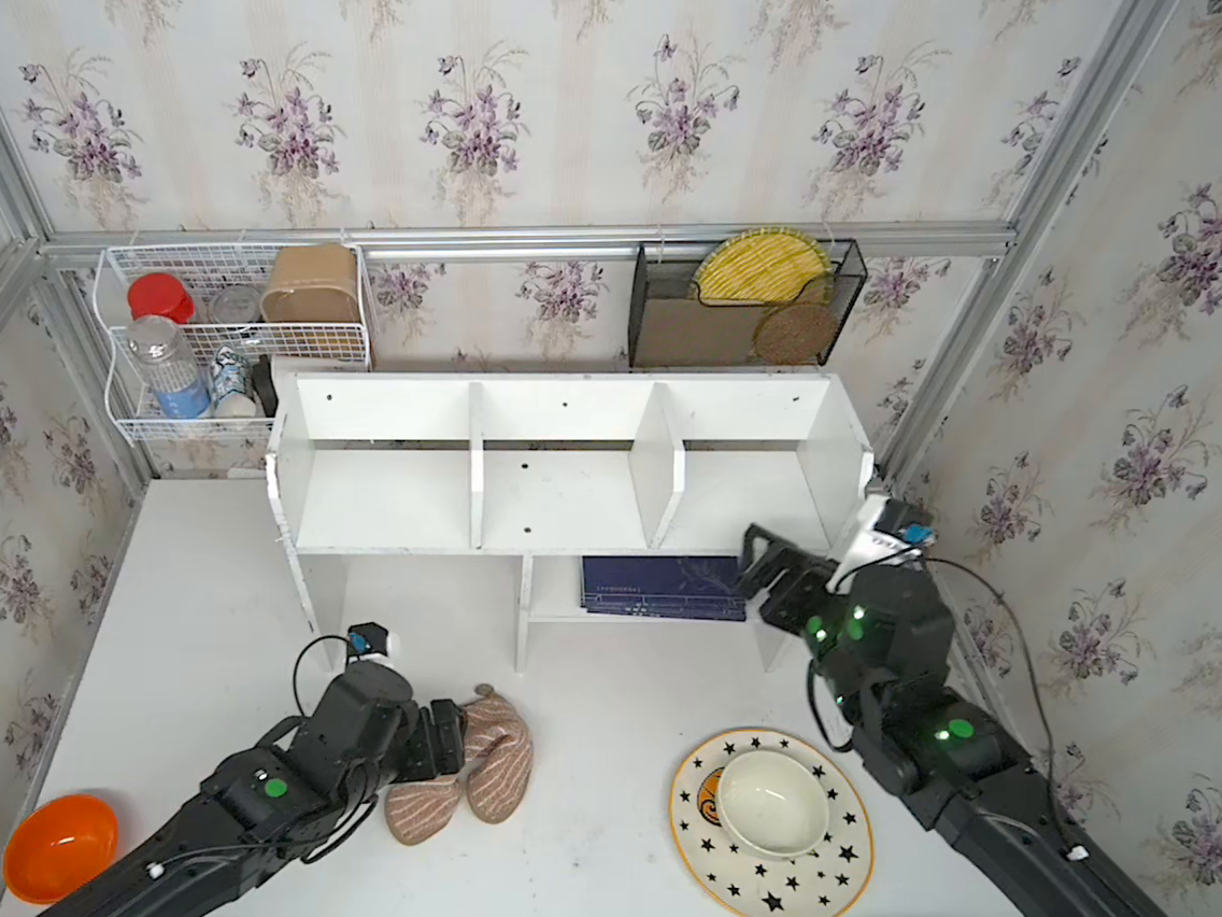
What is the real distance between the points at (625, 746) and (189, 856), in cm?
54.7
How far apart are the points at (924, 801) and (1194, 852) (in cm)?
48.8
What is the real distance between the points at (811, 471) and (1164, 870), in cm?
53.8
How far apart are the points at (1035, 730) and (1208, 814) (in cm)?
23.1
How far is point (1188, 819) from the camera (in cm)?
78.7
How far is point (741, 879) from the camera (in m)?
0.830
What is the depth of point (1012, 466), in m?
1.033
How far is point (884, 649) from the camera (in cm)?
55.7
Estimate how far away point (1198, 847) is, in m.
0.776
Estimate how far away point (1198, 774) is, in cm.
78.0
